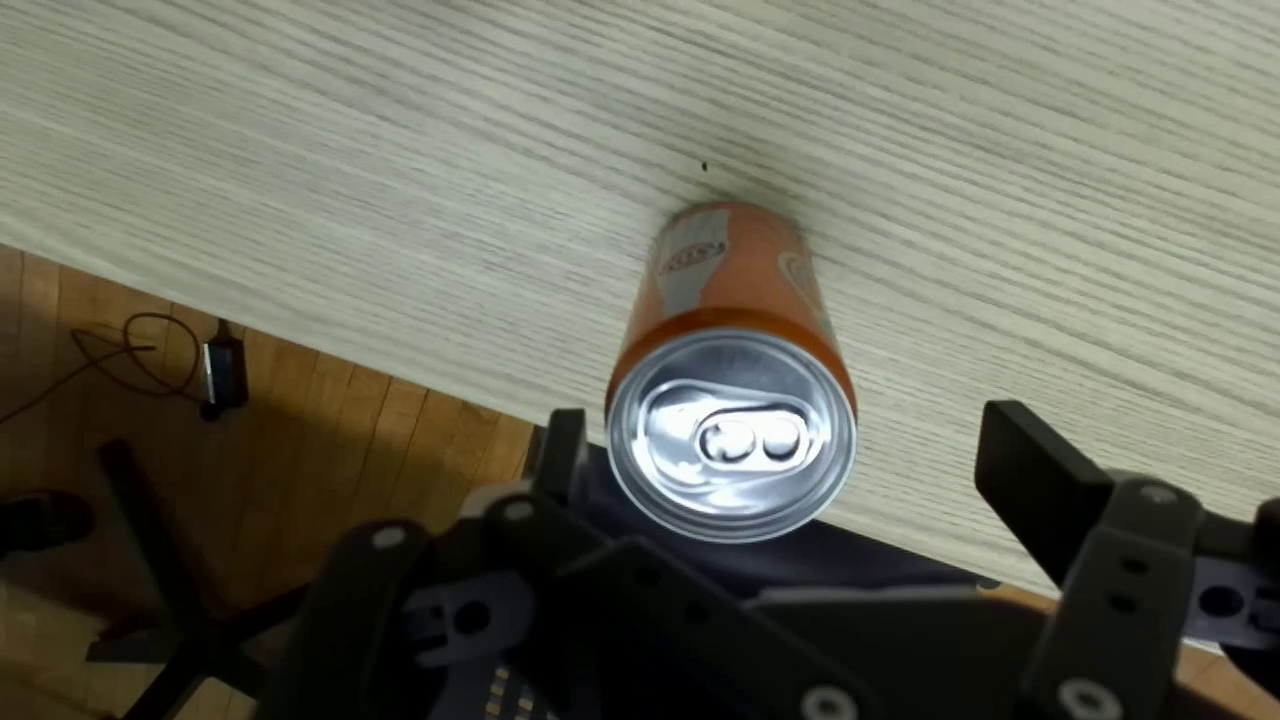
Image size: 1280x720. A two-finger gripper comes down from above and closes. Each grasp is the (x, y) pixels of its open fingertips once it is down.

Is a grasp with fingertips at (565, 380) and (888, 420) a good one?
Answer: Yes

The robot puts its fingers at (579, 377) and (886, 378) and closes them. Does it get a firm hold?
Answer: Yes

